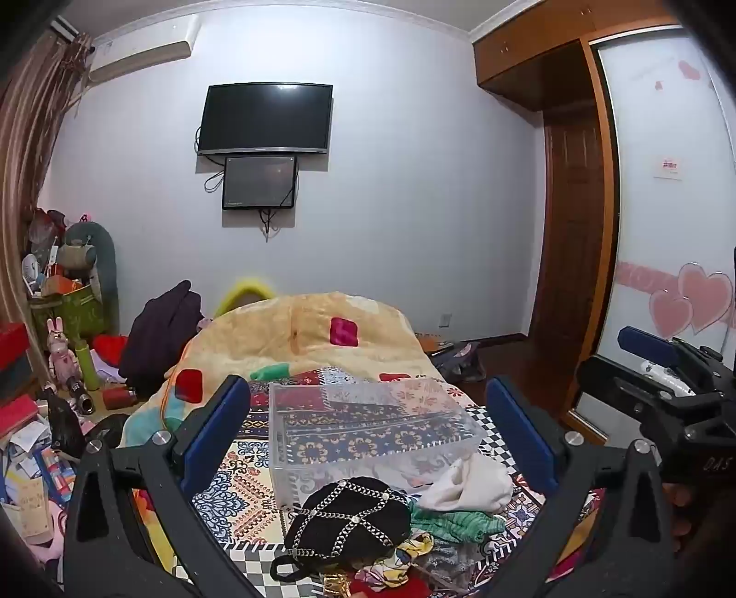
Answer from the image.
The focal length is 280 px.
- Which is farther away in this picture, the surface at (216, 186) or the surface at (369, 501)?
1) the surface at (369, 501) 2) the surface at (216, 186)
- 2)
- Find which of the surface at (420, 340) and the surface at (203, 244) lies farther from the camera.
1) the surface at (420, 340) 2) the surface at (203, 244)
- 1)
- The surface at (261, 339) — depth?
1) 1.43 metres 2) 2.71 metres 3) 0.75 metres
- 3)
